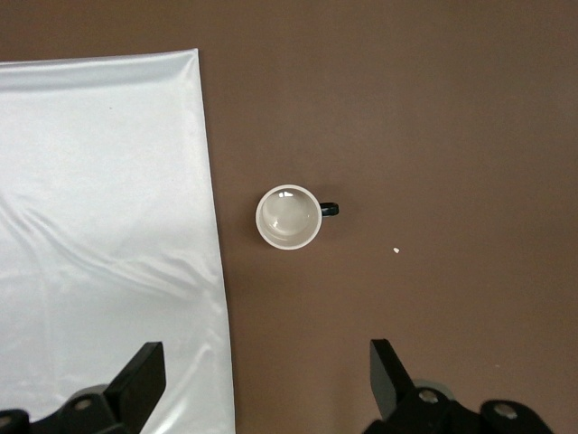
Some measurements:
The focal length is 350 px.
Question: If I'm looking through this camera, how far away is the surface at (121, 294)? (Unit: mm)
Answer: 592 millimeters

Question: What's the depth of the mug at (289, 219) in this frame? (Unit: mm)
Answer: 587 millimeters

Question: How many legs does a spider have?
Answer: A spider has eight legs.

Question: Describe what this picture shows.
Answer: Looking down on a brown surface, the picture shows a white-lined mug with a dark handle beside a shiny white cloth, with two black gripper parts at the bottom edge.

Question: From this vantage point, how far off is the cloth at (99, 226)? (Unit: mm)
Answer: 578 millimeters

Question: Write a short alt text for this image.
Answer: A mug on a brown surface next to a white cloth, seen from above a robot gripper.

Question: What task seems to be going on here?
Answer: The gripper may be about to pick up or move the mug, though it isn't touching it yet.

